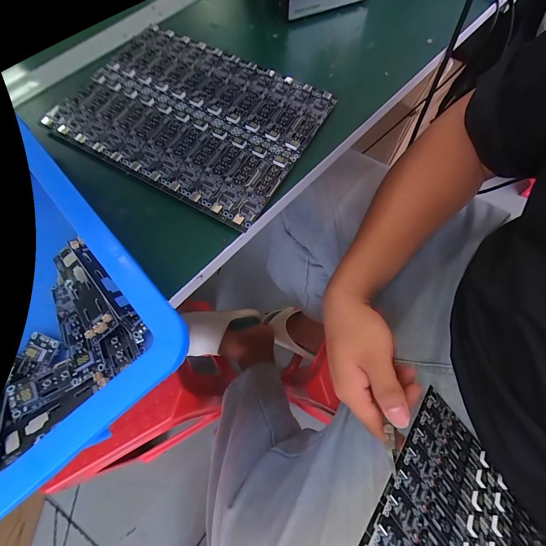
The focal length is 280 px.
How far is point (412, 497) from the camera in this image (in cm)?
22.7

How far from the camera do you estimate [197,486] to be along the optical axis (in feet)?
2.772

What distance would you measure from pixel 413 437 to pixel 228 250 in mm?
243

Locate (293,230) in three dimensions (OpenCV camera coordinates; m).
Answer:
(0.033, -0.071, 0.458)

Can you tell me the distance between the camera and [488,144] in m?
0.281

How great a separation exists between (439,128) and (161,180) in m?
0.298

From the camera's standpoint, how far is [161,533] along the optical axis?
2.566 ft

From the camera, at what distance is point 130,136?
28.3cm

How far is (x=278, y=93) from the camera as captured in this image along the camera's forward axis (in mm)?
301

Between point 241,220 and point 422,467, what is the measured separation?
27.2 centimetres

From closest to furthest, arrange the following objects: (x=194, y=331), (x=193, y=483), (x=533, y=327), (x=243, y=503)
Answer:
(x=533, y=327) → (x=243, y=503) → (x=194, y=331) → (x=193, y=483)

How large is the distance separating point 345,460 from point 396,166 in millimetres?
360

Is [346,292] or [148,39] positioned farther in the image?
[148,39]

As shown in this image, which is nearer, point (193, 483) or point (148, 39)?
point (148, 39)

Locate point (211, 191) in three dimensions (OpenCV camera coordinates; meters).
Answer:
(-0.057, -0.076, 0.258)

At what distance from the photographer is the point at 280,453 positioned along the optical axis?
406mm

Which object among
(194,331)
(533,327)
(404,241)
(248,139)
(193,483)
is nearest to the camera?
(533,327)

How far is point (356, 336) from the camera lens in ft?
0.851

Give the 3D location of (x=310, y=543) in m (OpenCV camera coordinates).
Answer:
(0.041, 0.300, 0.307)

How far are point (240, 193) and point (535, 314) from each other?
26.3cm

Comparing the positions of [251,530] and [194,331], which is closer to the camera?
[251,530]

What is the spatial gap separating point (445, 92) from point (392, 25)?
0.429 feet

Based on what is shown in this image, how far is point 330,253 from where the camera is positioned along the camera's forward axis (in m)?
0.423
